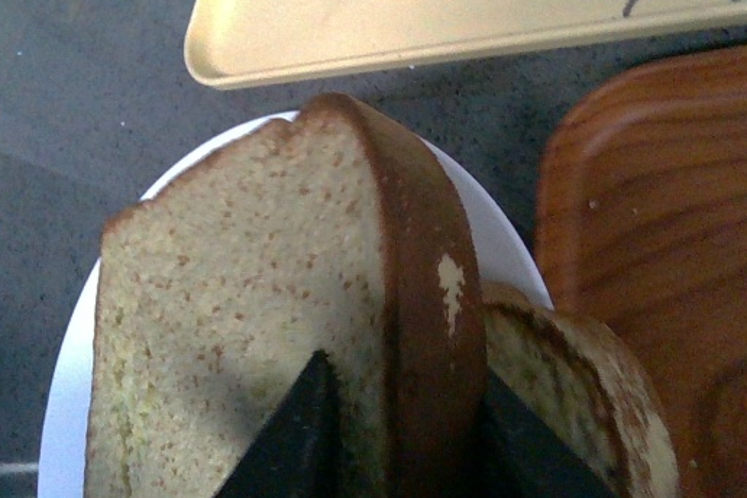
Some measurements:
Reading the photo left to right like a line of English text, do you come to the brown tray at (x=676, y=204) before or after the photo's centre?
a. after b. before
a
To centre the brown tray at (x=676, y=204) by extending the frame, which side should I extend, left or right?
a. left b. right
b
